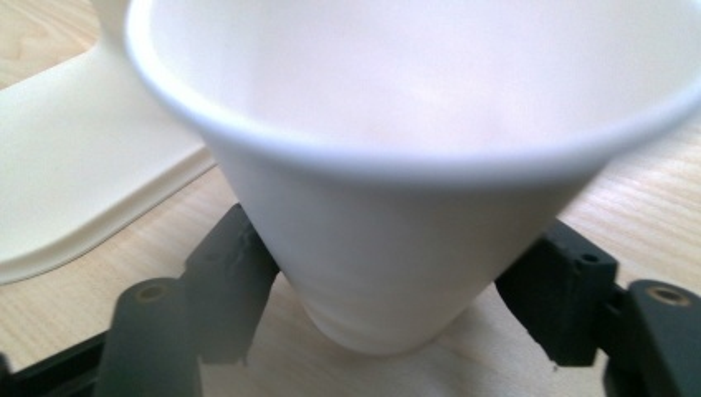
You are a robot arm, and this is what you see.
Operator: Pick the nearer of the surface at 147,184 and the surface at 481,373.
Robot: The surface at 481,373.
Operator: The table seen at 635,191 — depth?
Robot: 135 mm.
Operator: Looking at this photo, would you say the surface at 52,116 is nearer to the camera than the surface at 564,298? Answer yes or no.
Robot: No.
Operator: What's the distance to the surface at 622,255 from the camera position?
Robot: 120 mm.
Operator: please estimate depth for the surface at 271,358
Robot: 108 mm.
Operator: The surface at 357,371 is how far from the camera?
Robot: 105 mm.
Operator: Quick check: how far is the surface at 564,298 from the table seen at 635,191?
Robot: 97 mm.
